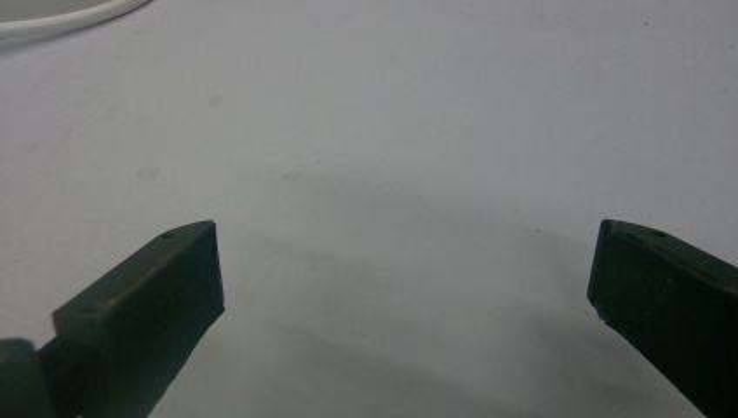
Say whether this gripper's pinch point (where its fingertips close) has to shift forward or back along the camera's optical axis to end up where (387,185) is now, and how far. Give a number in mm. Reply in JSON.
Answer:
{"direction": "forward", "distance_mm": 31}

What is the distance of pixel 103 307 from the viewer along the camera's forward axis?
5.6 cm

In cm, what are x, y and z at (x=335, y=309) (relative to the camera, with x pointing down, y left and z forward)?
(3.2, 1.1, 12.0)

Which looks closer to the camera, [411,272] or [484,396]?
[484,396]

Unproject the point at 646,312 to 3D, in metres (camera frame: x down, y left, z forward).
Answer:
(0.021, -0.055, 0.074)

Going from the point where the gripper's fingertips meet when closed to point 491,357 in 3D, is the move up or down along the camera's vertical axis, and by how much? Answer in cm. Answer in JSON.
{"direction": "down", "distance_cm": 3.6}

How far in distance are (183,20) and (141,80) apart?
52 mm

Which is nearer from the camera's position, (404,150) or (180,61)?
(404,150)

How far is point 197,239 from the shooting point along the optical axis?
0.078 metres

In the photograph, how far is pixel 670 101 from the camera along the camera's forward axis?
155 mm

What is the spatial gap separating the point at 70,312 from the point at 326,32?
18.2cm

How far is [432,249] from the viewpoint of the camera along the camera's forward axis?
0.419 ft

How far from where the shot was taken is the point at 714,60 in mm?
166

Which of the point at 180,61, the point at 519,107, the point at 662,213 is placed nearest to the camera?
the point at 662,213

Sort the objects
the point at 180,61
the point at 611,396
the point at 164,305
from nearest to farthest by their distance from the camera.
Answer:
the point at 164,305 → the point at 611,396 → the point at 180,61

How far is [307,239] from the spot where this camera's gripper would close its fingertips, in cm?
3.7

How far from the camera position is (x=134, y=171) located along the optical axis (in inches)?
6.18

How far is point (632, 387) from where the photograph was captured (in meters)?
0.102

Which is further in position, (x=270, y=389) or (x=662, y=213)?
(x=662, y=213)

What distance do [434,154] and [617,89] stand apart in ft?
0.284

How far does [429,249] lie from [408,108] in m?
0.068

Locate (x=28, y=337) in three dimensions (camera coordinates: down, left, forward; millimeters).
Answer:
(39, 104, 115)

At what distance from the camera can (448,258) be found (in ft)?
0.413

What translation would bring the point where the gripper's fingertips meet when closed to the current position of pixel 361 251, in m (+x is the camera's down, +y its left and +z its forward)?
(0.008, 0.011, 0.017)

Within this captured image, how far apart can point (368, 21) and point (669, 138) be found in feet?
0.488

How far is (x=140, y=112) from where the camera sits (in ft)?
0.582

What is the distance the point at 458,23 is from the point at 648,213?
128 millimetres
